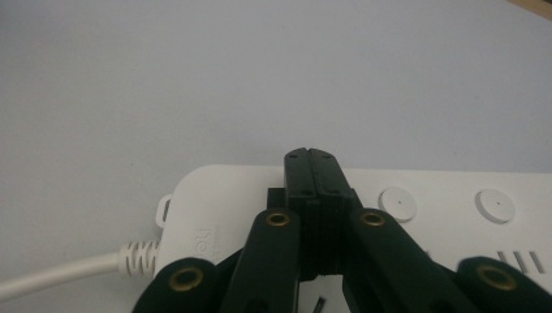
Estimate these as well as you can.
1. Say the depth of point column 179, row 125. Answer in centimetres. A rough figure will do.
17 centimetres
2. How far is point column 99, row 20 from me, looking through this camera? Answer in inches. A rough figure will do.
8 inches
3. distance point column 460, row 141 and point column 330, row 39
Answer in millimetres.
122 millimetres
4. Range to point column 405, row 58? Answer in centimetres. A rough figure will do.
22 centimetres
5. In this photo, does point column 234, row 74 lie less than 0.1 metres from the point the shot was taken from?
nope
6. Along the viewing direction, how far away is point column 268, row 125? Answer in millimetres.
172 millimetres
